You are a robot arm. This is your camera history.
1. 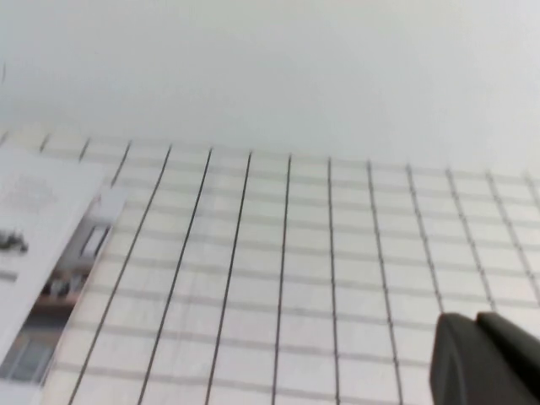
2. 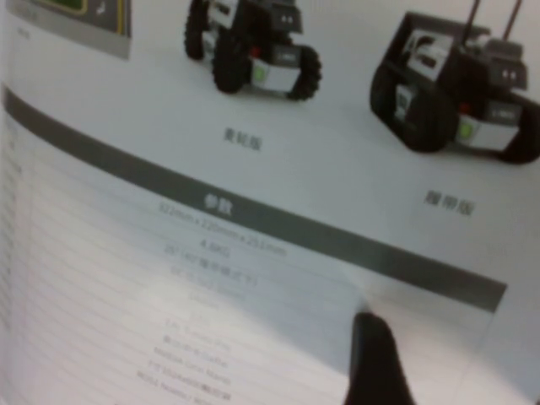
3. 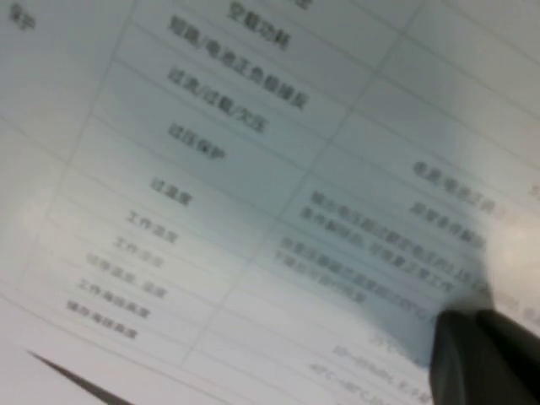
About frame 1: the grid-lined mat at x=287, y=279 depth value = 47.4 cm
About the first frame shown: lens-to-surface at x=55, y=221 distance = 48.0 cm
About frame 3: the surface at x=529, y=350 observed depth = 9.6 cm
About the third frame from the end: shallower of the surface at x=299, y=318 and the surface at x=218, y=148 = the surface at x=299, y=318
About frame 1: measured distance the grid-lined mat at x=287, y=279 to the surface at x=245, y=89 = 21.2 cm
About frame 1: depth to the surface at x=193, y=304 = 44.4 cm
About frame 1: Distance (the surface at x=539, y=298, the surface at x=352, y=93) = 27.4 cm
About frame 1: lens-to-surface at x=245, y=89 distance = 54.8 cm
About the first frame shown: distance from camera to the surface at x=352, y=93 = 54.7 cm
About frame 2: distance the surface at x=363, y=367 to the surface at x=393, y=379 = 0.6 cm
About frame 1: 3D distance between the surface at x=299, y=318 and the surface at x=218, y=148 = 25.1 cm
